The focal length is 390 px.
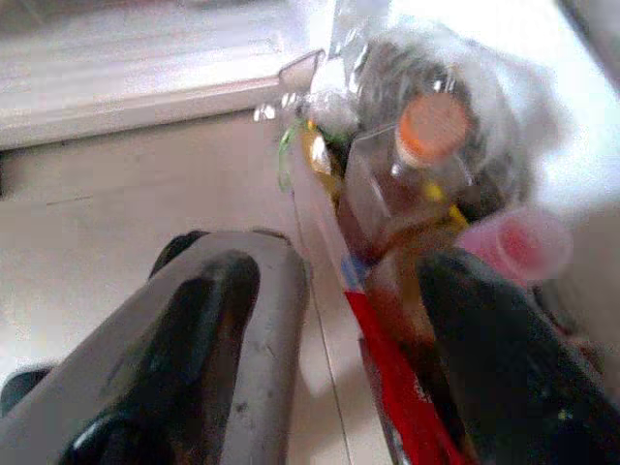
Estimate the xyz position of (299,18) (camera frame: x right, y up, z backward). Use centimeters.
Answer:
(-1.2, 26.7, -50.0)

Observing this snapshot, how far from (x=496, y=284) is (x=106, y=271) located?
580 mm

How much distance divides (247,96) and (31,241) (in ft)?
1.23

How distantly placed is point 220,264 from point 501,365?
0.06 m

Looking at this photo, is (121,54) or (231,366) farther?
(121,54)

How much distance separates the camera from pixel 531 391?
0.06 meters

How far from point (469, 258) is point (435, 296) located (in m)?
0.01

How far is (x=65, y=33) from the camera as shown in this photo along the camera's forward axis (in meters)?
0.47

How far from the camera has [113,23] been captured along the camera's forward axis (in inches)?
18.91

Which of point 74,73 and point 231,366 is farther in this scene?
point 74,73

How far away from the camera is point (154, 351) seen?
0.06 m

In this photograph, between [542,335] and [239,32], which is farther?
[239,32]

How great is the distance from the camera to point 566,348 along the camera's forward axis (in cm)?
6.3

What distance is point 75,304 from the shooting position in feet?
1.78

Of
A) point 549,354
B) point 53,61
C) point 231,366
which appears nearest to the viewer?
point 549,354

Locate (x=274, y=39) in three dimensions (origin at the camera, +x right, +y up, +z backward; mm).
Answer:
(-47, 252, -524)

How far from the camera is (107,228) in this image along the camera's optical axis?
0.56 metres

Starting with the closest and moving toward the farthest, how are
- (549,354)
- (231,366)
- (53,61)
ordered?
(549,354), (231,366), (53,61)

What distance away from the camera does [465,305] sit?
0.254ft

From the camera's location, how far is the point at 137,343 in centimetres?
6.7

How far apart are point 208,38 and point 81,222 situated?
12.36 inches

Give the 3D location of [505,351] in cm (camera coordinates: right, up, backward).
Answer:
(3.3, -2.1, -6.6)

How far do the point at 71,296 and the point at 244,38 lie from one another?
1.403ft
